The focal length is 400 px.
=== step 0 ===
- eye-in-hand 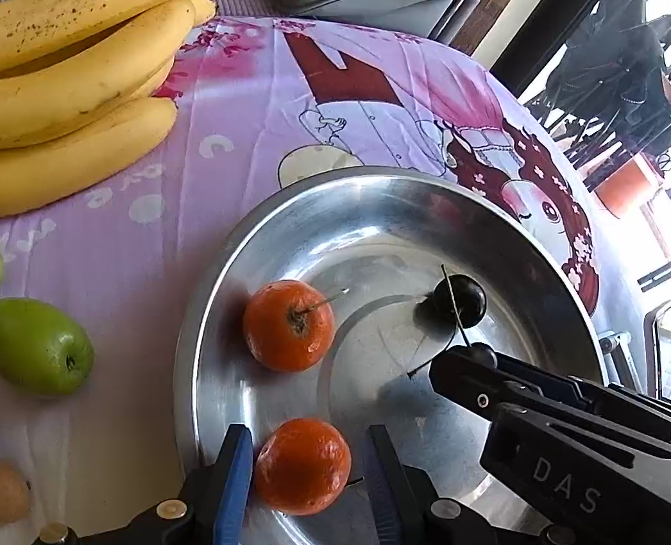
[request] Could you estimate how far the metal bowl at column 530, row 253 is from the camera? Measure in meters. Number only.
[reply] 0.221
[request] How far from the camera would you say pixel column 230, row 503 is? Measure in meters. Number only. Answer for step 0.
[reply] 0.076
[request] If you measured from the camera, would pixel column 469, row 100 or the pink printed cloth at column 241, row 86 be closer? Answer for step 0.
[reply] pink printed cloth at column 241, row 86
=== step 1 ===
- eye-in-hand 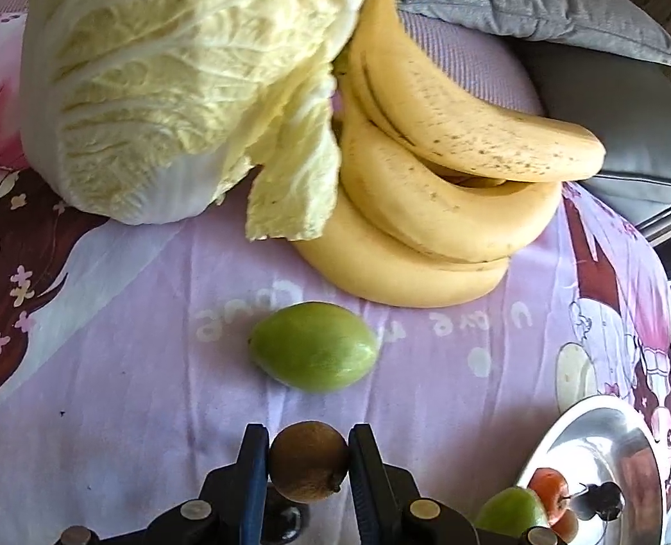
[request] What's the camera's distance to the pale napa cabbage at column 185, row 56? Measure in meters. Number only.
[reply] 0.078
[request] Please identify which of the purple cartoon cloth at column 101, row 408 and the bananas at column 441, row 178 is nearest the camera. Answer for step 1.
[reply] purple cartoon cloth
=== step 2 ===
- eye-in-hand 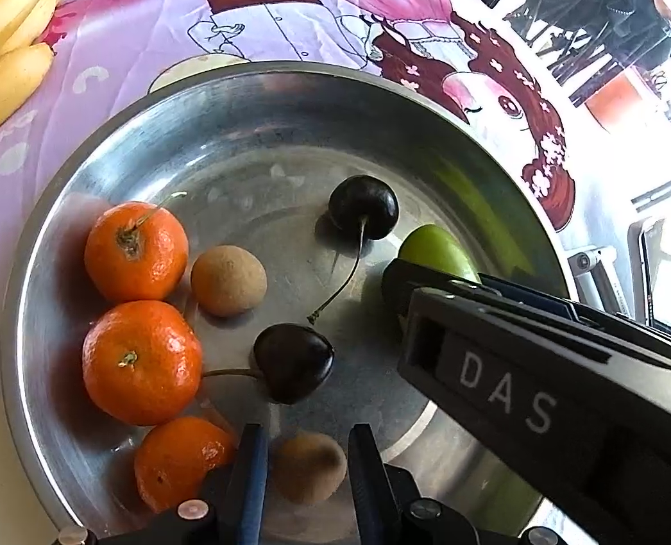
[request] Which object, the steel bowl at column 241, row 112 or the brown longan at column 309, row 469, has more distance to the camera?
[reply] steel bowl
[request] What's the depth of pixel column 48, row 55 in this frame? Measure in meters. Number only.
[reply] 0.150
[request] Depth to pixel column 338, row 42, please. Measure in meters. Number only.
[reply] 0.219
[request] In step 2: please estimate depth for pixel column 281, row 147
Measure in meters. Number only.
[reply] 0.174
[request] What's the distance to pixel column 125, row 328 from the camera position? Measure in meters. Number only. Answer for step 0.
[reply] 0.147
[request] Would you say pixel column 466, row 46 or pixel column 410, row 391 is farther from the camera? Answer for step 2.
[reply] pixel column 466, row 46
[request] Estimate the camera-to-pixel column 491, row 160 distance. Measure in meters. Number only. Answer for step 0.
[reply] 0.302
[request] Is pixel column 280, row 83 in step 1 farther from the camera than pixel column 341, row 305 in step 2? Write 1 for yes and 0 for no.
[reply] 0
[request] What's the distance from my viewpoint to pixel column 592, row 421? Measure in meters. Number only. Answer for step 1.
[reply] 0.211
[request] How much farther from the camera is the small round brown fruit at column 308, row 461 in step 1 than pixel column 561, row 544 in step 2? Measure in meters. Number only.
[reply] 0.041
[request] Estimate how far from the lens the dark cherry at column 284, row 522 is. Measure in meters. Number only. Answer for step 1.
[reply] 0.130
